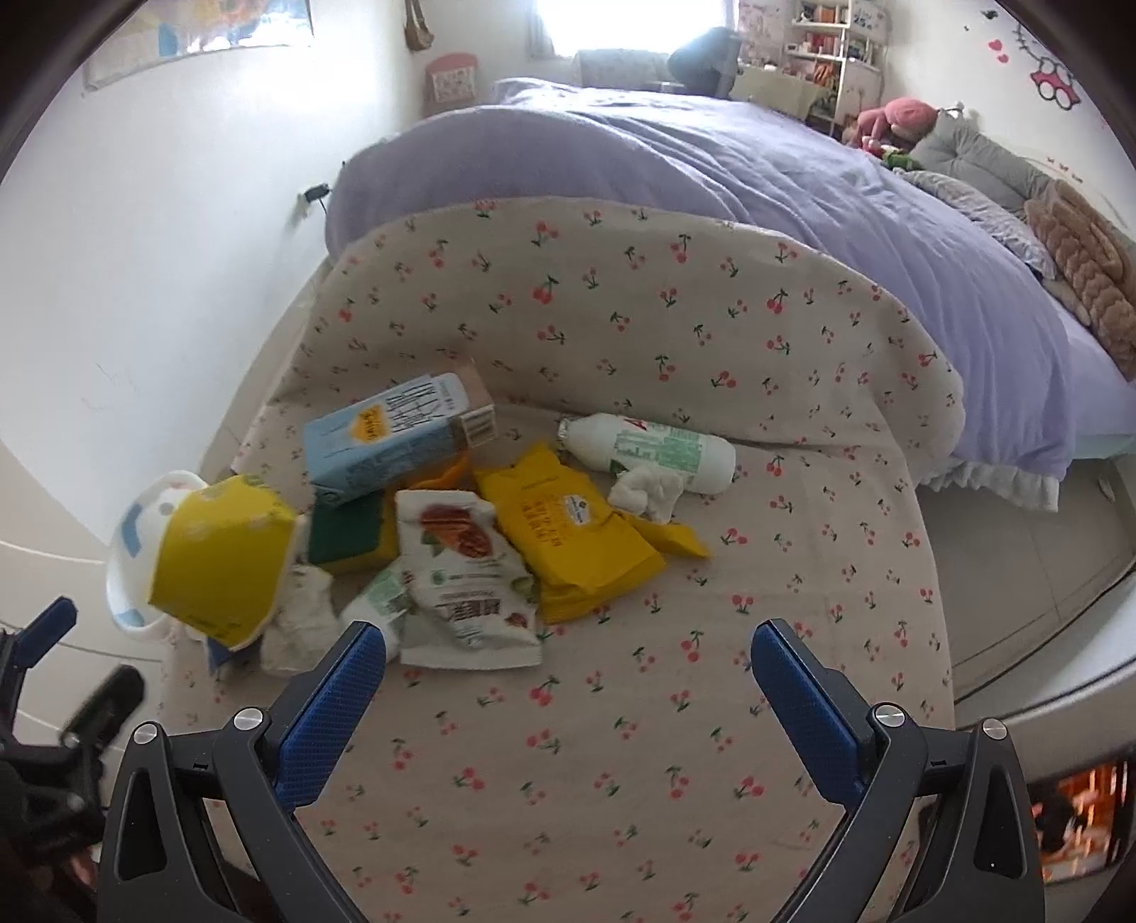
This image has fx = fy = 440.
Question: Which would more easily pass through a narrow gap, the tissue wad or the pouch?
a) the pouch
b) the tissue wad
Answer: b)

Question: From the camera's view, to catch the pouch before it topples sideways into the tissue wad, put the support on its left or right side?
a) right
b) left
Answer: a)

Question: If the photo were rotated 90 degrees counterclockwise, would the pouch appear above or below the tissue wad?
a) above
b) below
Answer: b)

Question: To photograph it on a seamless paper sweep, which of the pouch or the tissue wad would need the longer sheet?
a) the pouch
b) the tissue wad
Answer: a)

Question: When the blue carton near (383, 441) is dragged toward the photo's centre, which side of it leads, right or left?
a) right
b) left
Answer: a)

